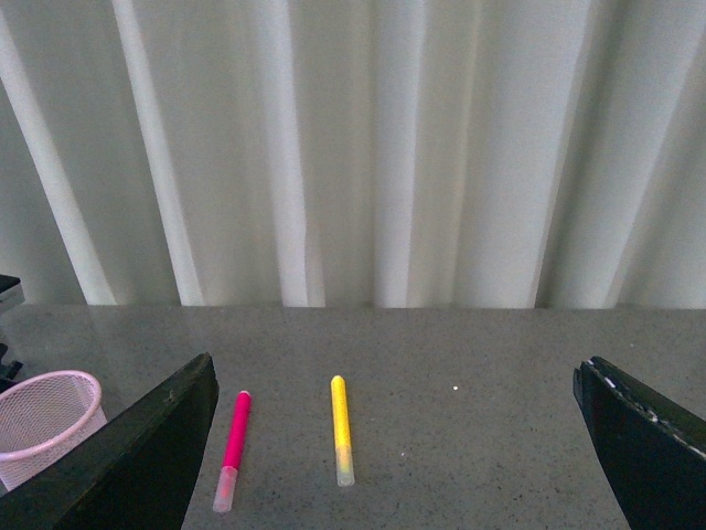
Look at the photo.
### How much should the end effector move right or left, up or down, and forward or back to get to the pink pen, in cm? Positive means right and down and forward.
[-12.3, 28.6, 21.1]

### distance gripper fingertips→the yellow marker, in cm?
38.3

